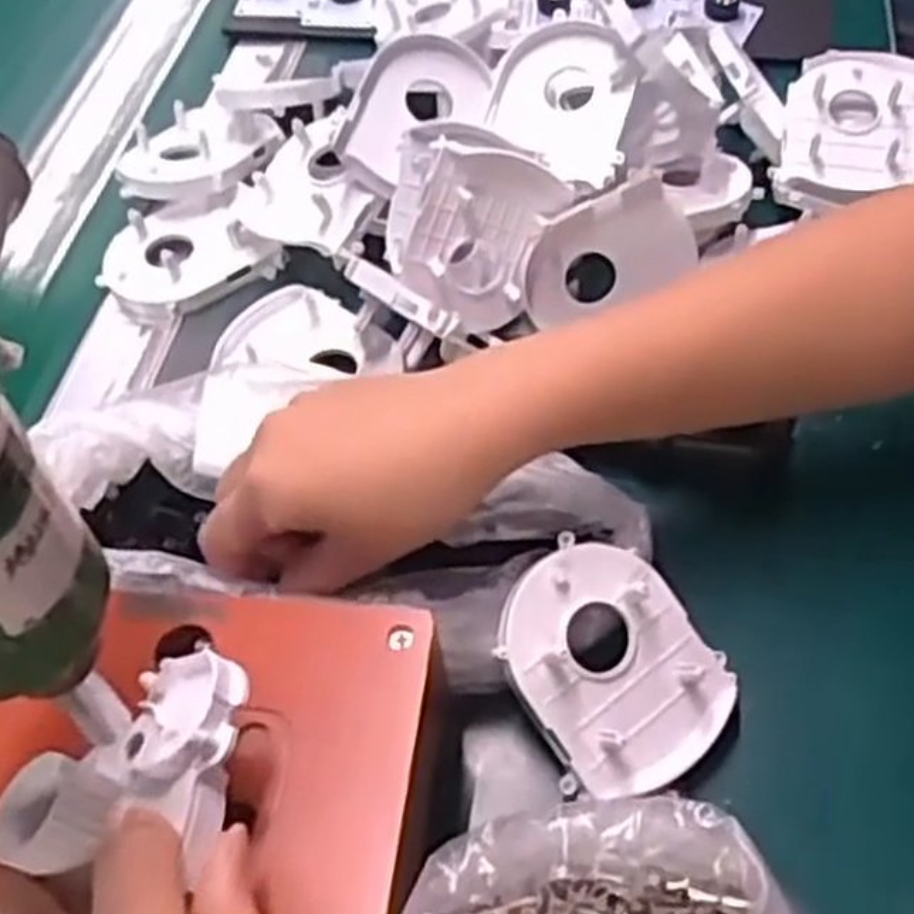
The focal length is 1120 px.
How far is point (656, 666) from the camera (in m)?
0.379
